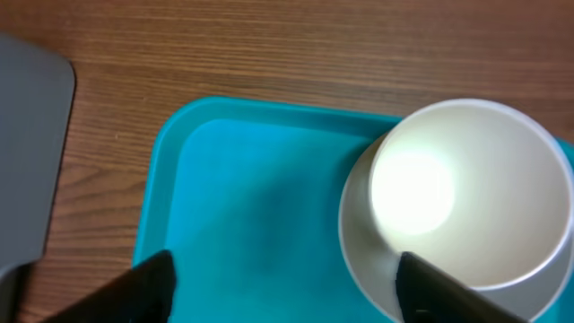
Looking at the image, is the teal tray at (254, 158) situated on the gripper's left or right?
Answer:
Should be left.
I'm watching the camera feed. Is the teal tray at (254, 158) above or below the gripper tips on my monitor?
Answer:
In the picture, the teal tray at (254, 158) is above the gripper tips.
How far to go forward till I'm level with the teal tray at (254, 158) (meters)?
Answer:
Close to 0.130 m.
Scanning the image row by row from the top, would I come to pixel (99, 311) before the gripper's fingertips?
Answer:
No.
